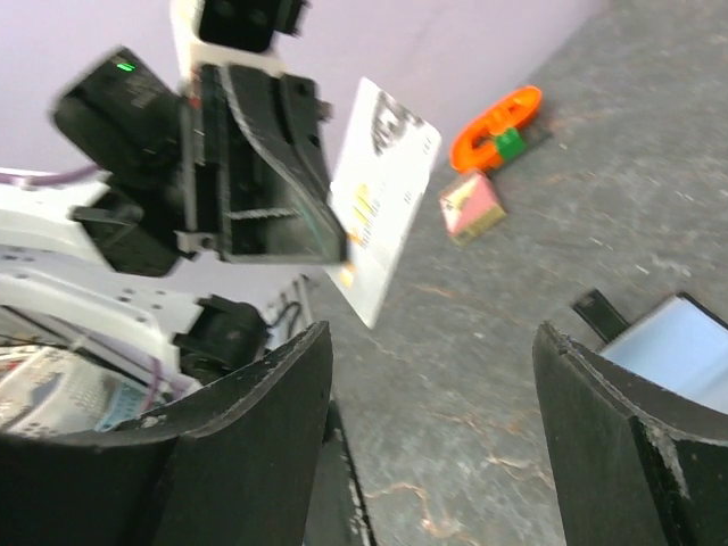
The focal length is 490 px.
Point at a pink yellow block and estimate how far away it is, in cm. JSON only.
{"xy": [472, 206], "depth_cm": 56.4}
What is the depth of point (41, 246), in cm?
38.5
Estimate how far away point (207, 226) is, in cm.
25.6
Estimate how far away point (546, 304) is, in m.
0.414
